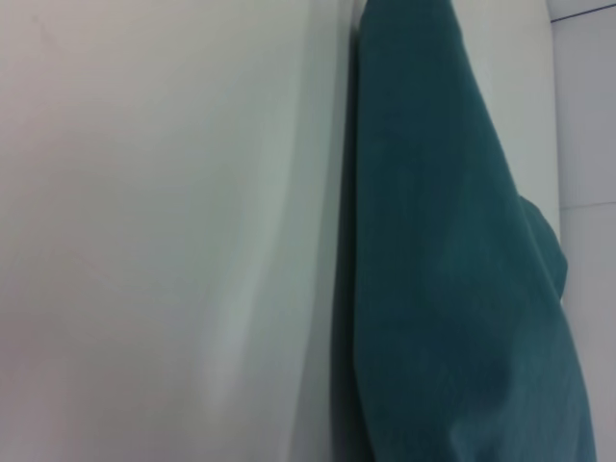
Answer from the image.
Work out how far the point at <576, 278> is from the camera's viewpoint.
0.844 m.

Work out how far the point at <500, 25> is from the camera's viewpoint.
0.604 m.

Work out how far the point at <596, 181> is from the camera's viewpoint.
0.896 m.

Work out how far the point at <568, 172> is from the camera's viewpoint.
0.926 m.

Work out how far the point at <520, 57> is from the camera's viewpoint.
0.699 m.

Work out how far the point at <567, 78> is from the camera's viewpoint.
0.999 m.

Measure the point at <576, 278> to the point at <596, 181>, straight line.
0.162 m.

